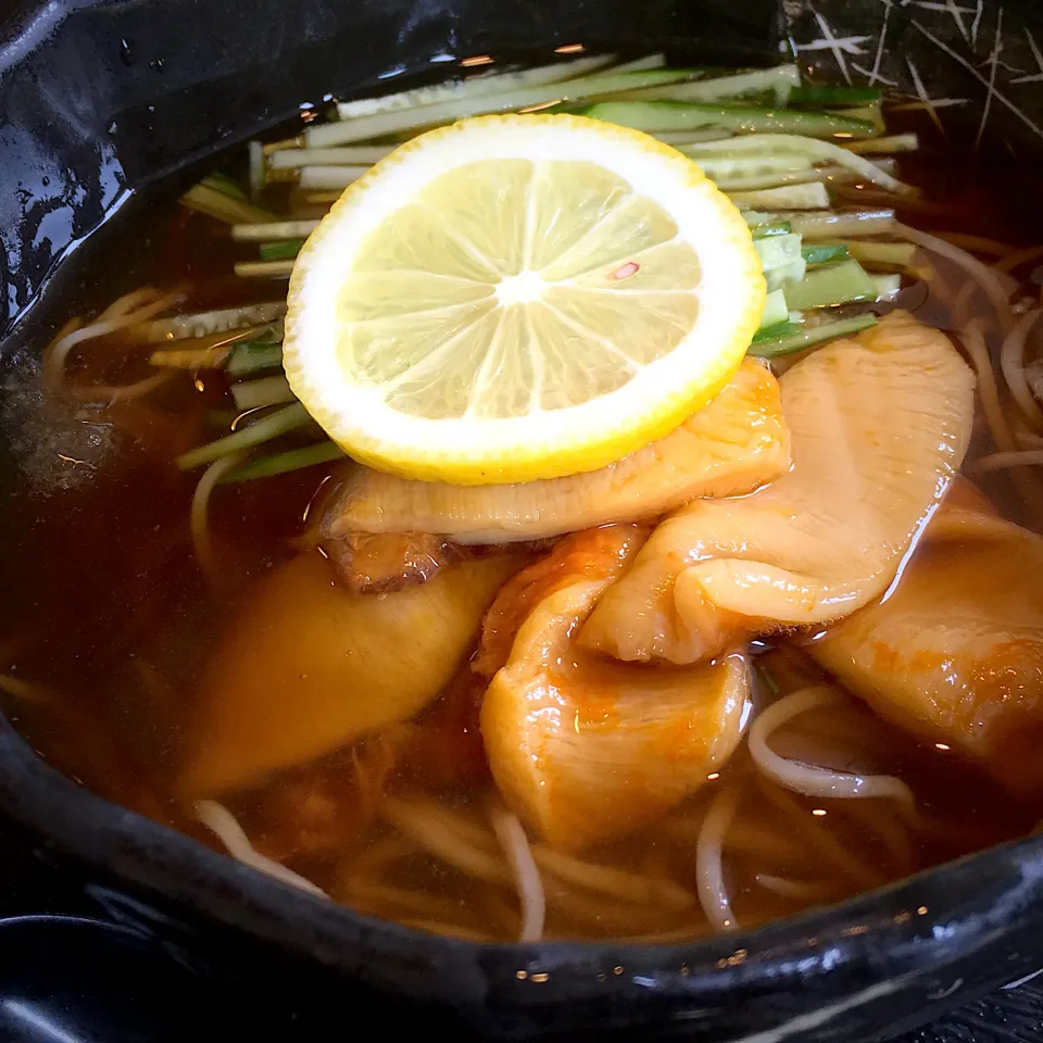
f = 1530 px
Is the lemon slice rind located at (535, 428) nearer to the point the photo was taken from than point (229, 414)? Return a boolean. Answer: True
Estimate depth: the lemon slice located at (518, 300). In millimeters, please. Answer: 181 mm.
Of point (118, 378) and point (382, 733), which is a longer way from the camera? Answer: Point (118, 378).
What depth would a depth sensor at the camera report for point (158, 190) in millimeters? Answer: 242 mm.
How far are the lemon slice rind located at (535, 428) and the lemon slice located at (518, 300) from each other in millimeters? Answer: 18 mm.
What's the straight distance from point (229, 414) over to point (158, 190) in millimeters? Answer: 55 mm.
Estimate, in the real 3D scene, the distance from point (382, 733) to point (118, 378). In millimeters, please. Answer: 69 mm.
